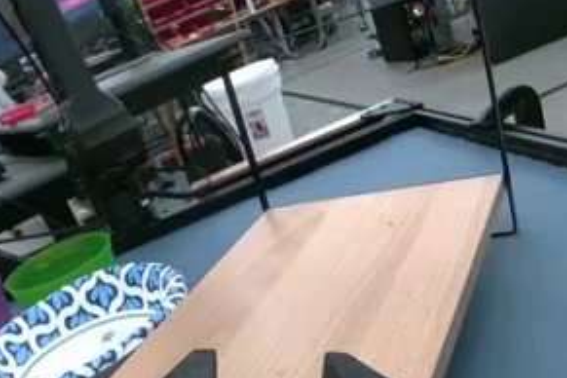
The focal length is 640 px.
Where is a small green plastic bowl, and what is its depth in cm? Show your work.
Pixel: (73, 258)
Edge pixels: (8, 291), (110, 241)
Size in the image = √((110 − 8)² + (291 − 241)²) = 114 px
Real size ≈ 12.0 cm
Depth = focal length × real size / size in the image = 640 × 12.0 / 114 = 67.4 cm
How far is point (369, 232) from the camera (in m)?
0.48
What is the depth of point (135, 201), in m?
0.80
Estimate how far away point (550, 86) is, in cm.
422.6
